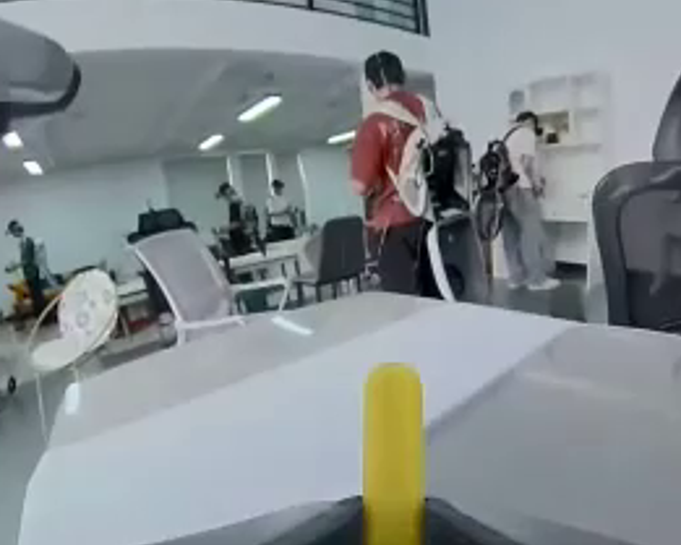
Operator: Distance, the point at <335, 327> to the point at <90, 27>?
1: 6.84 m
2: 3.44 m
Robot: 2
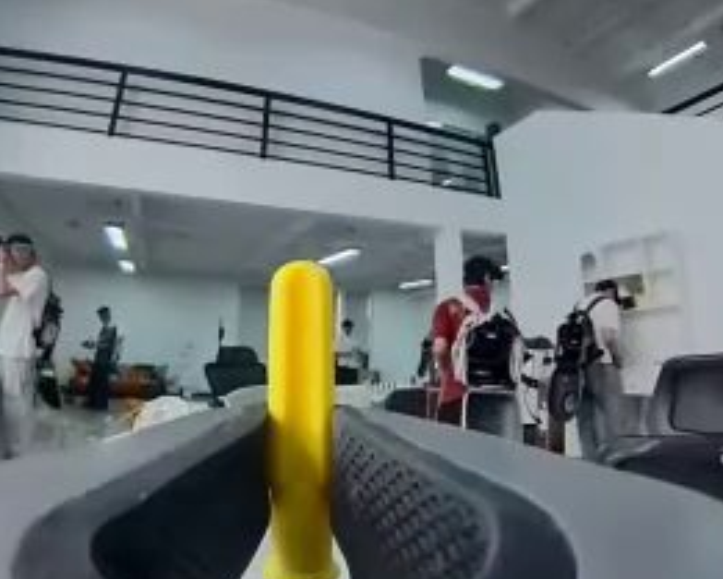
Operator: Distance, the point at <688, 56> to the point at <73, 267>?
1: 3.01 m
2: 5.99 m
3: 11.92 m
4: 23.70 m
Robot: 3
